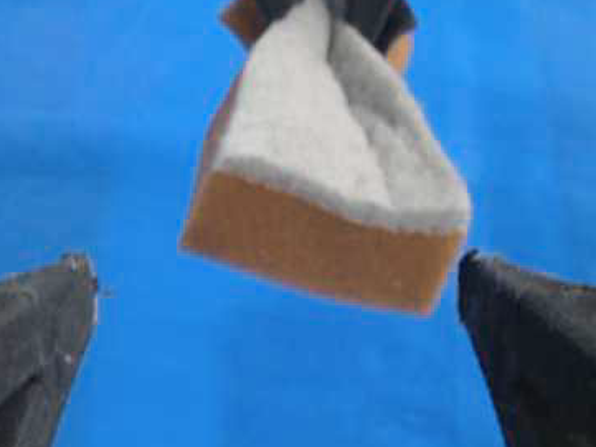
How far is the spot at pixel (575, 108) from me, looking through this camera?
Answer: Estimated at 431 millimeters.
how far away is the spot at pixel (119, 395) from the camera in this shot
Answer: Roughly 348 millimeters from the viewpoint.
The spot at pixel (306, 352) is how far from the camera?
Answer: 362 millimeters from the camera.
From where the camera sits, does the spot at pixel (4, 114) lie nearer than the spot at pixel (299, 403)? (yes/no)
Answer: no
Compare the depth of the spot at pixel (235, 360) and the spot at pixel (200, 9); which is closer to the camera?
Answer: That's the spot at pixel (235, 360).
